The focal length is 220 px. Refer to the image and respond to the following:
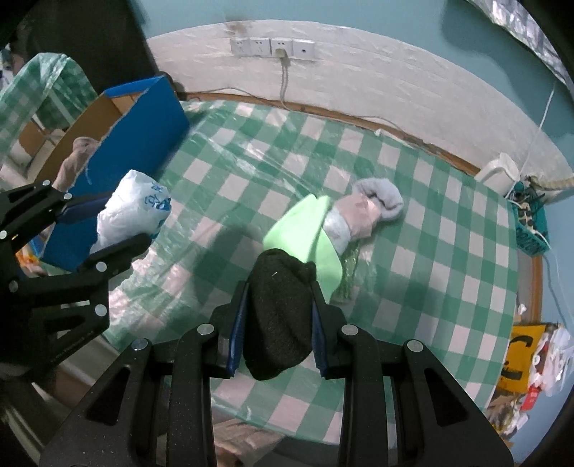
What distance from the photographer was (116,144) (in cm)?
21.2

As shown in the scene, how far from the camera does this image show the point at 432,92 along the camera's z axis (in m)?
0.50

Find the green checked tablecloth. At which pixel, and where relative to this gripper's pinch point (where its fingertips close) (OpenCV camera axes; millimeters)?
(448,252), offset (229, -10, 104)

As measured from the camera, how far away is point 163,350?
0.07 m

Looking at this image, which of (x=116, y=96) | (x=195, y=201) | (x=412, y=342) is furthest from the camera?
(x=116, y=96)

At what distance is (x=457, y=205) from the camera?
9.78 inches

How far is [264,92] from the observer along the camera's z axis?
0.82 m

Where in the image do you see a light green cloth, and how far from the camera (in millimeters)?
(304, 233), 197 millimeters

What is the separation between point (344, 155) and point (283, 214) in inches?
4.86

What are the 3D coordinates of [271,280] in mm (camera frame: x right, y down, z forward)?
(-3, 22, 103)

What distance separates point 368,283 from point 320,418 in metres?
0.16

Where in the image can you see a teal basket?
[531, 222]

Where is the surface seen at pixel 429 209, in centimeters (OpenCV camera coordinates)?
(21.2, -3.2, 25.5)

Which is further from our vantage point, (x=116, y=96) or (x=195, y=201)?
(x=116, y=96)

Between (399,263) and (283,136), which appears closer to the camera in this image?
(399,263)

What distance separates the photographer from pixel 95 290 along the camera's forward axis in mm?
88

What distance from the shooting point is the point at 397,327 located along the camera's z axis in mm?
209

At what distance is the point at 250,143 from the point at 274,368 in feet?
0.94

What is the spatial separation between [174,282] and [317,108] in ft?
2.82

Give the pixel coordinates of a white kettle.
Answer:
(500, 172)

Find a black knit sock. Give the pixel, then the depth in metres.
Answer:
(280, 316), 0.095 metres

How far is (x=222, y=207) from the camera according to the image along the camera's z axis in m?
0.27
